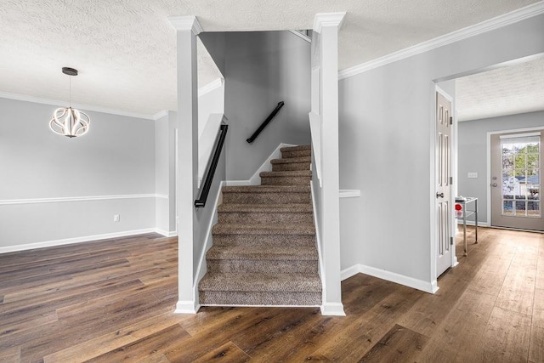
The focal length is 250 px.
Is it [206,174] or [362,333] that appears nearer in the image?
[362,333]

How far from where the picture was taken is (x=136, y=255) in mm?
3668

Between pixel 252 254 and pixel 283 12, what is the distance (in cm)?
204

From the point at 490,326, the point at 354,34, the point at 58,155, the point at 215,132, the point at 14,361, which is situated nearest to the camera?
the point at 14,361

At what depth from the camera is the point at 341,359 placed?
1.53 m

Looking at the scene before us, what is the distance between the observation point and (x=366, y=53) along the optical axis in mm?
2678

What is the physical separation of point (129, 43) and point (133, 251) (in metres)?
2.89

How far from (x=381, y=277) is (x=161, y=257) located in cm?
286

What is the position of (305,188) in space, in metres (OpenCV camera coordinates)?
(0.40, 0.08, 2.99)

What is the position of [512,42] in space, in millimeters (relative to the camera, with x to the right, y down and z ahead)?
(1901, -1093, 2004)

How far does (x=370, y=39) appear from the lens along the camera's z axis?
2395mm

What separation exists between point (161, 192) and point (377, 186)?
410 centimetres

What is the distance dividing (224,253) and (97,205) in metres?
3.56

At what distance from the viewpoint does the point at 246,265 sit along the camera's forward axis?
7.65 feet

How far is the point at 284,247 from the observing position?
2.47 metres

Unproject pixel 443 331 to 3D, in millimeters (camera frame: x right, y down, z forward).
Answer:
(1220, 1066, 1810)

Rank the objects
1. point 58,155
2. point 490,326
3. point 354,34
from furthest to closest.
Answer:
point 58,155 > point 354,34 > point 490,326

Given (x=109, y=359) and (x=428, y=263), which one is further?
(x=428, y=263)

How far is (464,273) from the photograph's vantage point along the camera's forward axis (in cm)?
290

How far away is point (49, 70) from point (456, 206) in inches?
217

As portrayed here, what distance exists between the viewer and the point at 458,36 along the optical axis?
7.36 ft

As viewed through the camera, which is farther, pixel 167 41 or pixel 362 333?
pixel 167 41

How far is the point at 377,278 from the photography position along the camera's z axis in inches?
109
